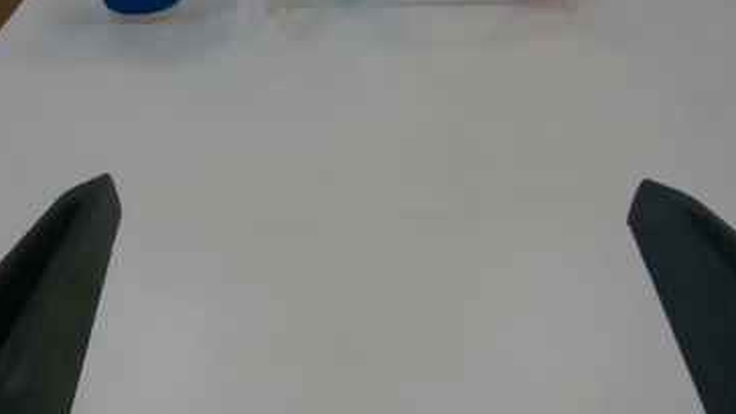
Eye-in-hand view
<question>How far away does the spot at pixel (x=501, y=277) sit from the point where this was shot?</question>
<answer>305 millimeters</answer>
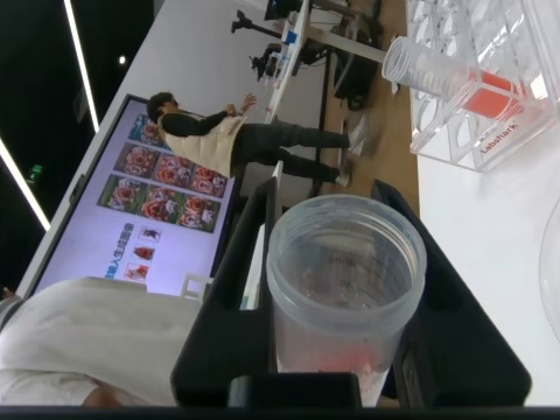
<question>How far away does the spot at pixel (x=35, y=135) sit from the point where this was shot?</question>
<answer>4164 millimeters</answer>
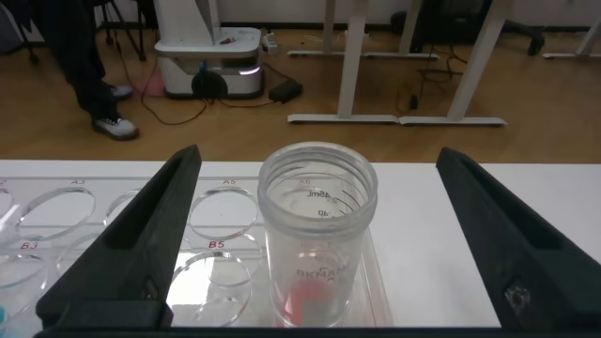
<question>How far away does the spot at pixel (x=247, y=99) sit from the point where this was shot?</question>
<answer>1803 millimeters</answer>
